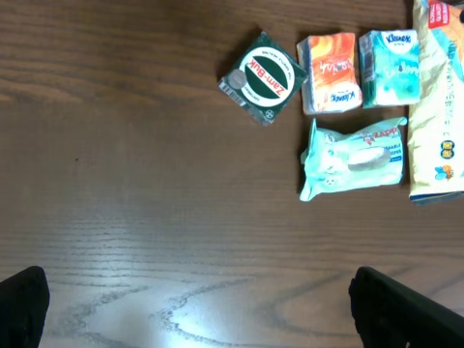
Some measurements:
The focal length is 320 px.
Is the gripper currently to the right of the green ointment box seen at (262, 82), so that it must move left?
No.
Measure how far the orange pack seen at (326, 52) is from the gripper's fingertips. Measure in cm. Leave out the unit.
28.1
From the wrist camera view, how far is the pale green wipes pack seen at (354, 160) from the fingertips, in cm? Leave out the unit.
26.1
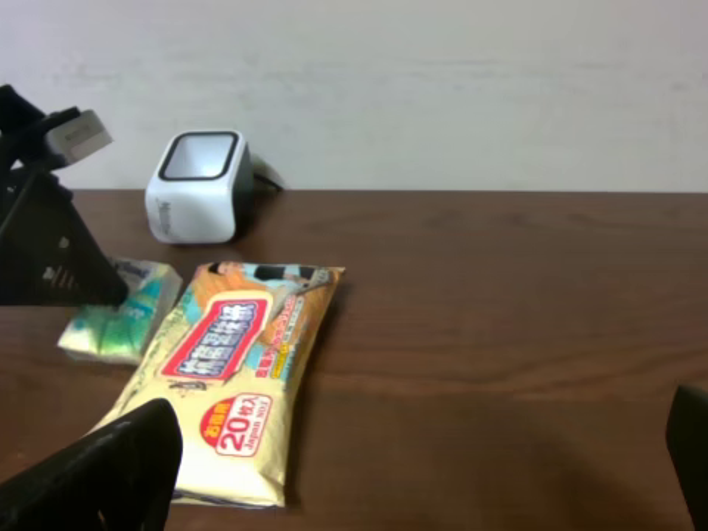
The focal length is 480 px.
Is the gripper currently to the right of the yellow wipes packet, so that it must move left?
Yes.
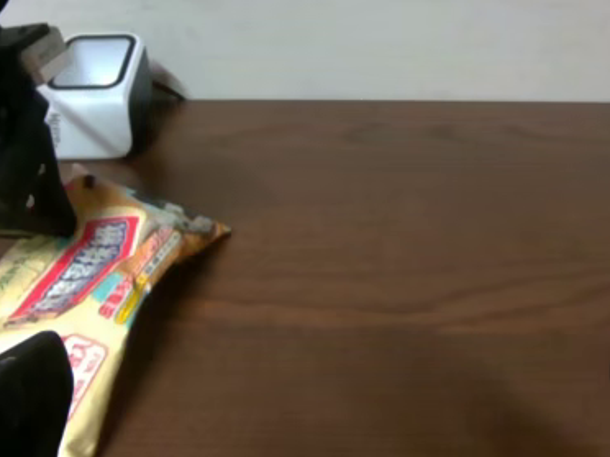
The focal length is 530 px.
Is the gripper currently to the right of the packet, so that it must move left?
Yes.
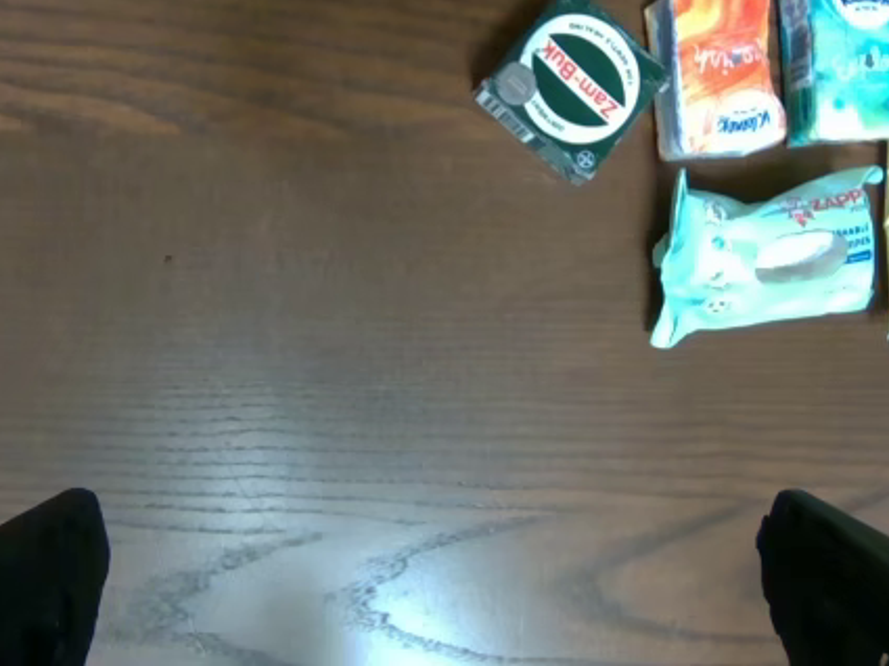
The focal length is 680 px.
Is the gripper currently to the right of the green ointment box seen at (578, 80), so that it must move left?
No.
